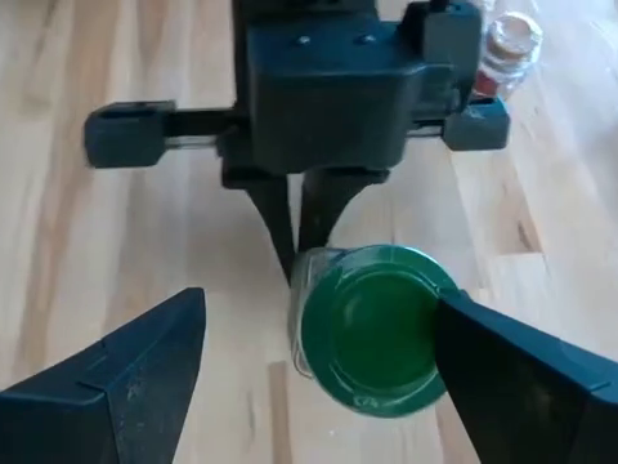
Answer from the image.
In the camera image, which one lacks the other on its right side: the spice jar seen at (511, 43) or the green lid?
the spice jar
If a finger tracing straight across the picture must touch the spice jar before the green lid, does it start from the left or right?
right
Suppose a person claims the spice jar is closer to the lens than the green lid. Is that person right or wrong?
wrong
If someone wrongly assumed the spice jar and the green lid were equally far from the camera, would they overestimate or underestimate how big the green lid is compared with the spice jar?
overestimate
With pixel rows counted downward from the top edge, which has the smaller row number, the green lid or the spice jar?
the spice jar
